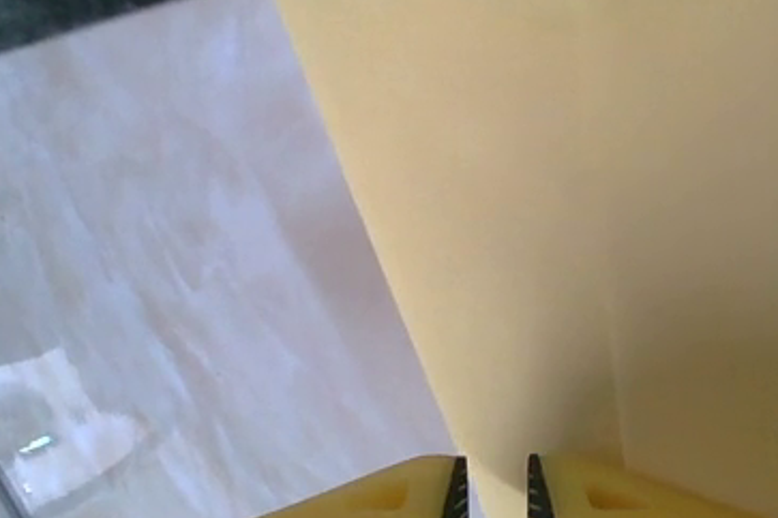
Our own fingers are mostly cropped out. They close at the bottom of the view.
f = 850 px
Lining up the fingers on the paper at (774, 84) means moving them 0.9 inches to the right and 1.9 inches up.
